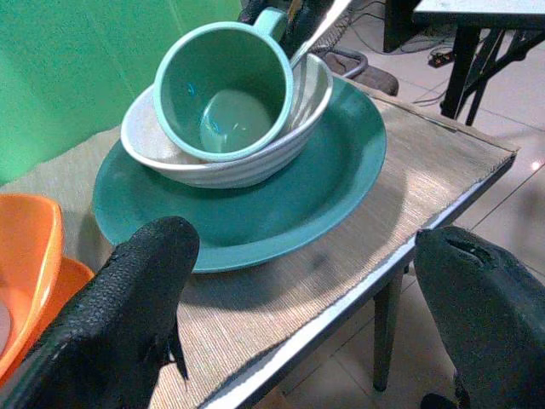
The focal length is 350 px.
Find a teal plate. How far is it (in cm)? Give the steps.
Position in the image: (282, 204)
Edge pixels: (99, 228), (386, 144)
Span in the image = √((386 − 99)² + (228 − 144)²) = 299 px
True span ≈ 20.4 cm
Distance from the camera = focal length × true span / span in the image = 350 × 20.4 / 299 = 23.9 cm
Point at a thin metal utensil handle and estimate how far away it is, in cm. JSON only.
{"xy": [317, 34], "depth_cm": 23.3}
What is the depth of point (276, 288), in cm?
21.4
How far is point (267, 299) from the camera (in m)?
0.21
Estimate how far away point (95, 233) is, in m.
0.28
